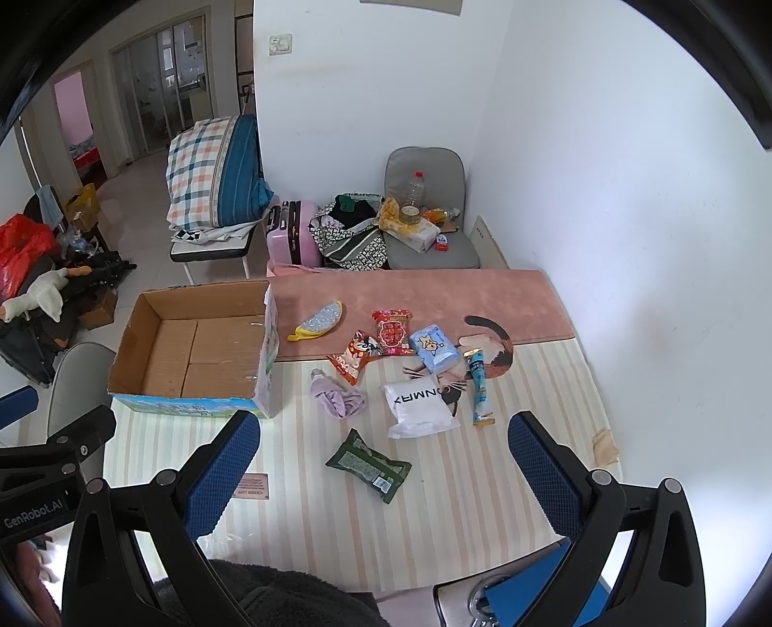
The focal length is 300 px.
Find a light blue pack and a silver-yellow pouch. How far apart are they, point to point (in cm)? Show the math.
Light blue pack: at (434, 349), depth ≈ 59.4 cm
Silver-yellow pouch: at (318, 320), depth ≈ 61.3 cm
Difference in the image plane ≈ 24.6 cm
Depth difference = 61.3 − 59.4 = 1.9 cm
Straight-line distance = √(difference in the image plane² + depth difference²) = √(24.6² + 1.9²) = 24.7 cm
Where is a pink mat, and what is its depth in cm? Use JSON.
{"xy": [434, 294], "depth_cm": 71.7}
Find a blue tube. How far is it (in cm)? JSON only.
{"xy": [478, 388], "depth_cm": 56.7}
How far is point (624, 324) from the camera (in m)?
0.518
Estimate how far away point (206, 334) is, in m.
0.582
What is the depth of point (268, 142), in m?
1.044
